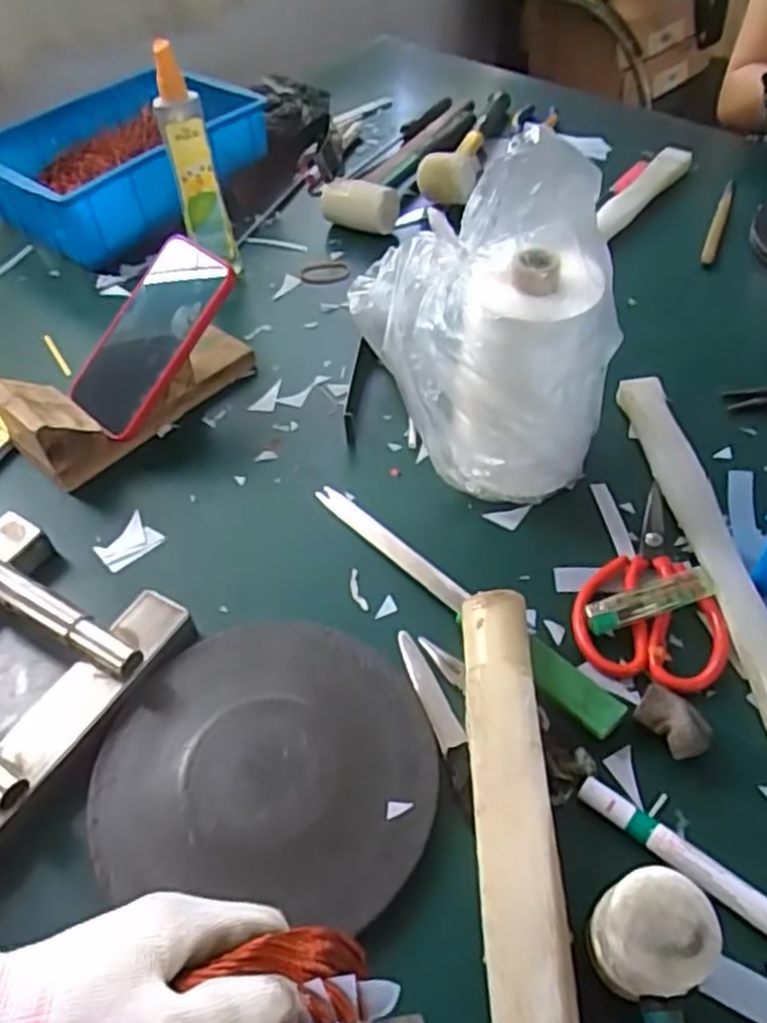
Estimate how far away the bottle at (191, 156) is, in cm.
72.7
